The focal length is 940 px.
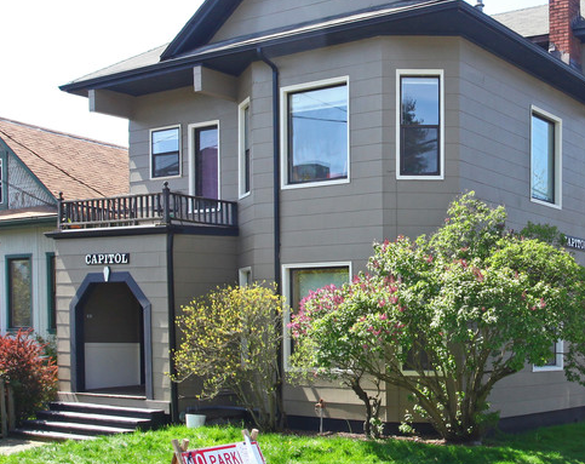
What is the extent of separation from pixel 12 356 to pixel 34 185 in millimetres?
6640

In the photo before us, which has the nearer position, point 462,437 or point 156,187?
point 462,437

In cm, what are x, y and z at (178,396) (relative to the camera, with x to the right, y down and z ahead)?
(-201, 294, 1724)

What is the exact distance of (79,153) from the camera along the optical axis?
26277 millimetres

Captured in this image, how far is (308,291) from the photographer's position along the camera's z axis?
16.7 m

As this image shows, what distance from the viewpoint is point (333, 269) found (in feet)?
53.8

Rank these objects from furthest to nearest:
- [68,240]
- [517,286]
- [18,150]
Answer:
[18,150]
[68,240]
[517,286]

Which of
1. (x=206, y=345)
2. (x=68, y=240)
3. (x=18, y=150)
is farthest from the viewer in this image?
(x=18, y=150)

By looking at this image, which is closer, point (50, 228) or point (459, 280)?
point (459, 280)

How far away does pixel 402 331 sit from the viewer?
528 inches

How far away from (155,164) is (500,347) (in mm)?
9782

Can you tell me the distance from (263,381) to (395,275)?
12.0 feet

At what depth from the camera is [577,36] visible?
19.7m

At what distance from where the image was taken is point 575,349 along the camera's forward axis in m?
14.4

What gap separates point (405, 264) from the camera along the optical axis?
13739mm

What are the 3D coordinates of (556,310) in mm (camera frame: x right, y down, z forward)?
(3794, 1136, 13359)

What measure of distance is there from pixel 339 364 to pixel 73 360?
7.02 meters

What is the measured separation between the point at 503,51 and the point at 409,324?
19.7 ft

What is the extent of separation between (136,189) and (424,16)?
9025 mm

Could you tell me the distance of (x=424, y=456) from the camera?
13441 millimetres

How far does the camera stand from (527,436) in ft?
51.6

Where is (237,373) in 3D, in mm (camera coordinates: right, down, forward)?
(-901, 2375, 16110)

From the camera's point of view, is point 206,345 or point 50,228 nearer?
point 206,345
